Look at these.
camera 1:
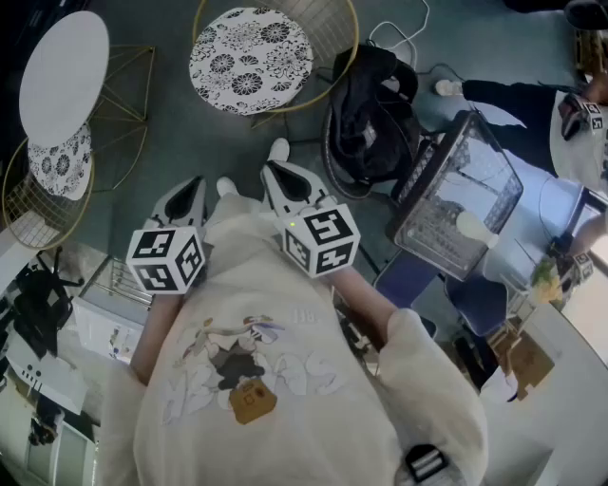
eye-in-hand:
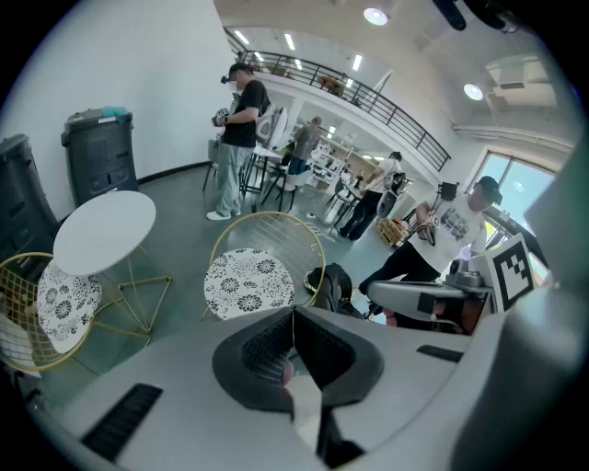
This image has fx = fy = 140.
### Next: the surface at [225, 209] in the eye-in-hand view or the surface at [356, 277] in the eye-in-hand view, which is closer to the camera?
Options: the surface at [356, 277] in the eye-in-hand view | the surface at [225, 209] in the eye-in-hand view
the surface at [225, 209] in the eye-in-hand view

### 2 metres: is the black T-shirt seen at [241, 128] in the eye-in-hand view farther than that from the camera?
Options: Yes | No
No

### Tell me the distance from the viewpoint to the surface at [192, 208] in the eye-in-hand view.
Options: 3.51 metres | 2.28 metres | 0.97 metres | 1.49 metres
1.49 metres

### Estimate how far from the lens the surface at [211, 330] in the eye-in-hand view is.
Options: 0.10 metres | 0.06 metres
0.06 metres

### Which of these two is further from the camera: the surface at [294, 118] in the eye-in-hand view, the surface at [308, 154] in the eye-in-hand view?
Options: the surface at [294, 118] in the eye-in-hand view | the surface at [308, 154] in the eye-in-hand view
the surface at [294, 118] in the eye-in-hand view

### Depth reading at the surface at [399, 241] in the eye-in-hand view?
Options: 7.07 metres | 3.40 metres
3.40 metres

